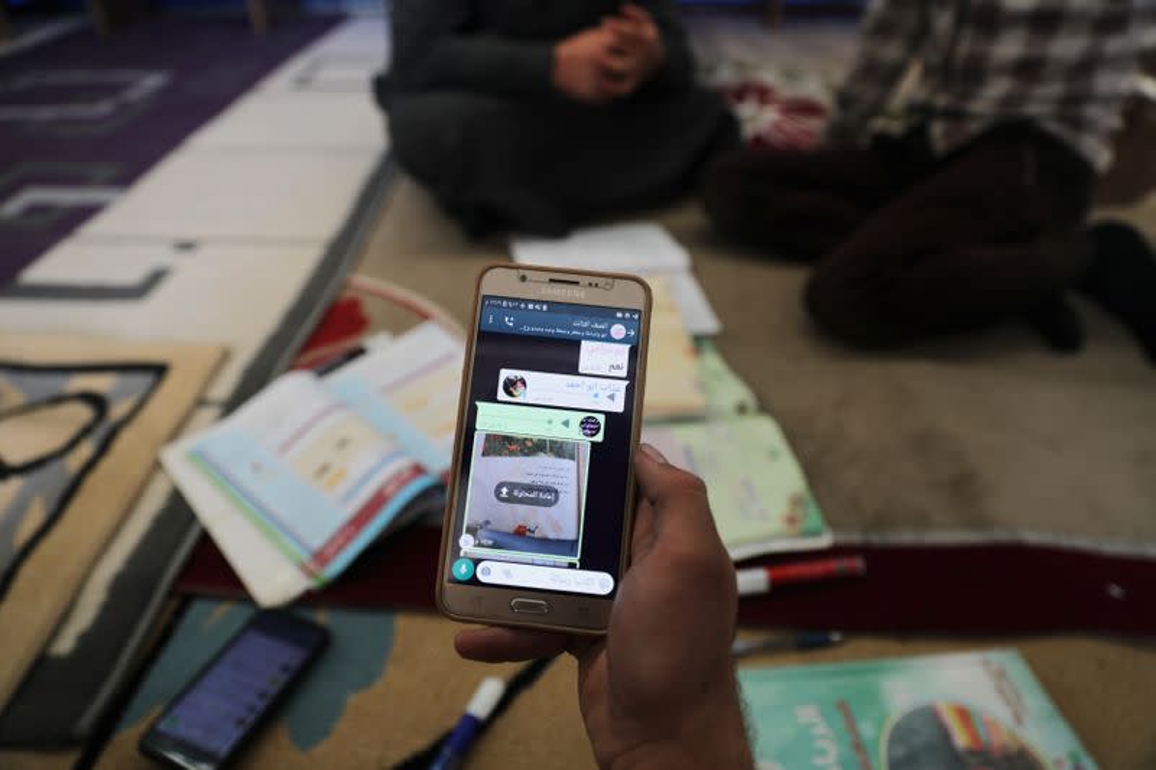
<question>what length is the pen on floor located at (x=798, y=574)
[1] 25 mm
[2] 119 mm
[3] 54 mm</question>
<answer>[2] 119 mm</answer>
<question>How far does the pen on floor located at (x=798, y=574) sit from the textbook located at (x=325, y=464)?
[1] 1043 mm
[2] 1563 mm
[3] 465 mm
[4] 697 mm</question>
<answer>[3] 465 mm</answer>
